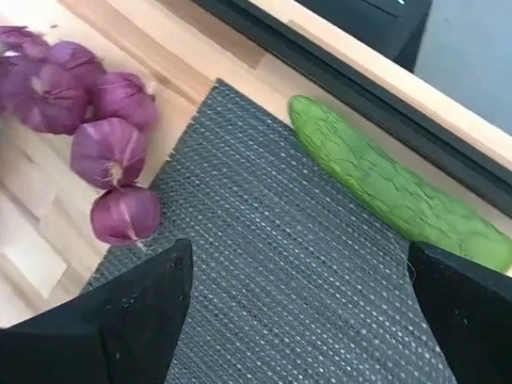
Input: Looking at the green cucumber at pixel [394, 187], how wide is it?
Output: 3.5 cm
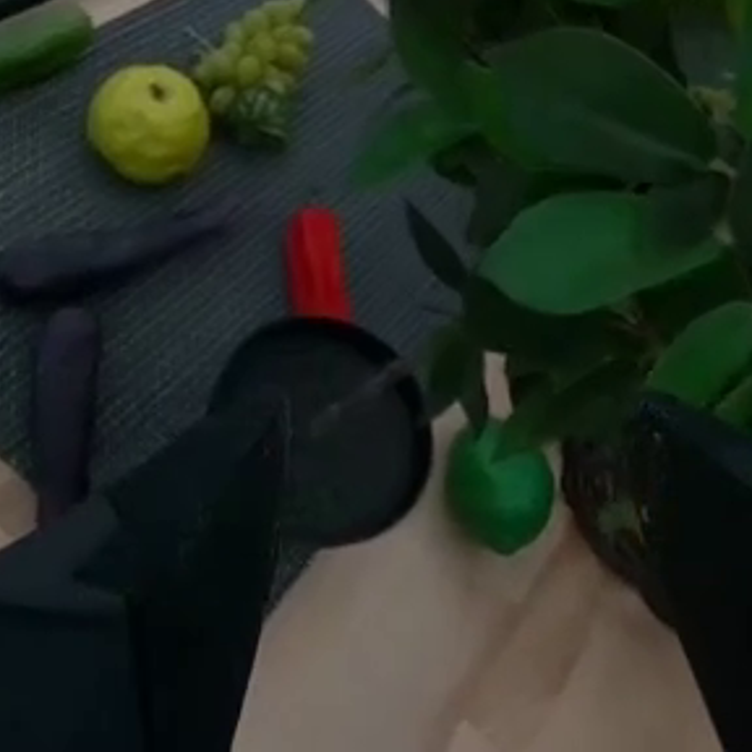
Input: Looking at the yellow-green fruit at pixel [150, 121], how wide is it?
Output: 7.6 cm
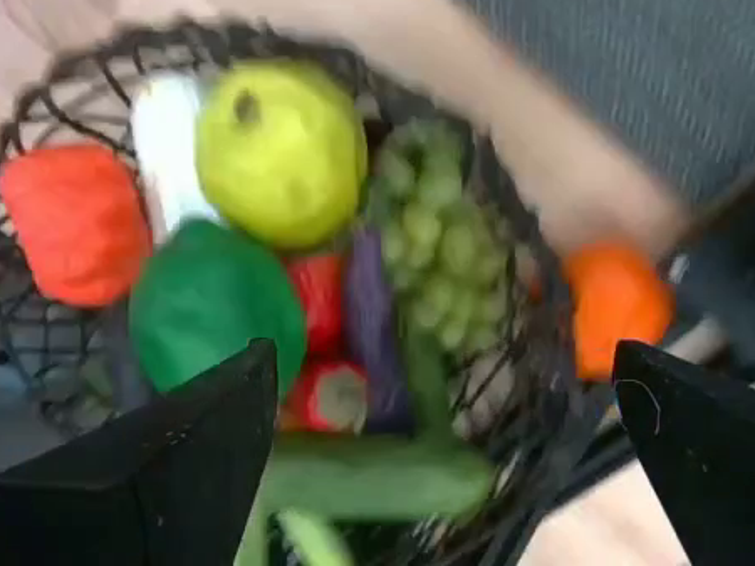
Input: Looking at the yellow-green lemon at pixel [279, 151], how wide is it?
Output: 6.7 cm
